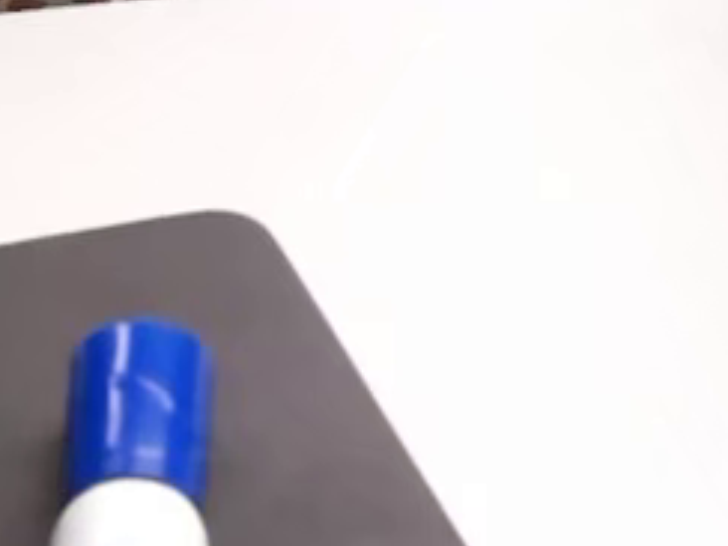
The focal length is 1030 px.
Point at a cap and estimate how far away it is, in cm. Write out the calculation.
Position in the image: (144, 374)
Edge pixels: (70, 406), (210, 413)
Size in pixels = sqrt((210 - 70)**2 + (413 - 406)**2) = 140 px
Physical size ~ 1.6 cm
Depth = focal length * physical size / size in pixels = 1030 * 1.6 / 140 = 11.8 cm
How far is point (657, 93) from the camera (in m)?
0.20
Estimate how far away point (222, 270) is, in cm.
15.6
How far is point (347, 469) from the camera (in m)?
0.13
